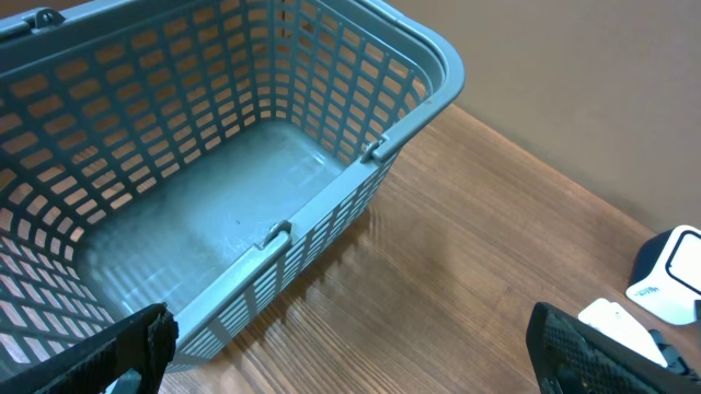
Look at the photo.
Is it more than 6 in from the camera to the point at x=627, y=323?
yes
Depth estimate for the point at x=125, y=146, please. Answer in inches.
Roughly 16.6 in.
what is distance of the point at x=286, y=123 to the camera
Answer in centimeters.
Its depth is about 58.9 cm.
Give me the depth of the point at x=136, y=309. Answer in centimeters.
It's roughly 42.1 cm from the lens.
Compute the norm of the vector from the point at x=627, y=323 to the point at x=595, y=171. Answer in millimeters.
About 382 mm apart.
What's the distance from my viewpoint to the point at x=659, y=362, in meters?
I'd say 0.354 m.
